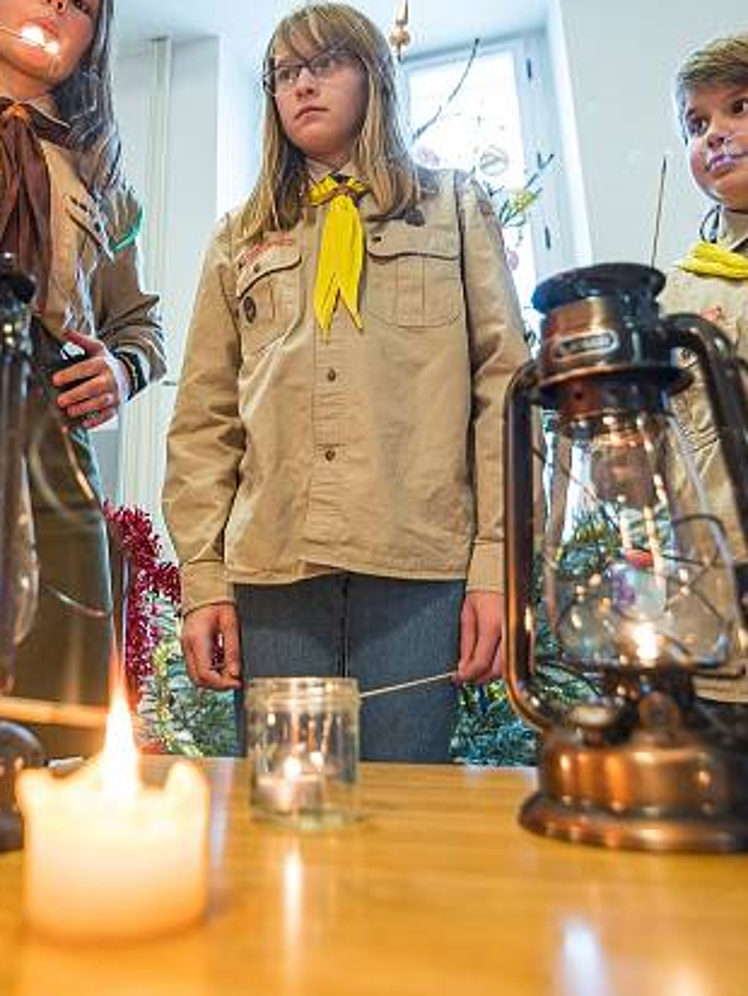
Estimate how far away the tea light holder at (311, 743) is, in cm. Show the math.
Endpoints: (304, 677), (304, 827)
Physical size: about 10.2 cm
Apparent size = 827 - 677 = 150 px
Focal length: about 900 px
Depth = focal length * physical size / apparent size = 900 * 10.2 / 150 = 61.2 cm
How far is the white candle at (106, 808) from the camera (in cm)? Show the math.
Endpoints: (118, 692), (118, 941)
Physical size: about 8.9 cm
Apparent size = 941 - 692 = 249 px
Depth = focal length * physical size / apparent size = 900 * 8.9 / 249 = 32.2 cm
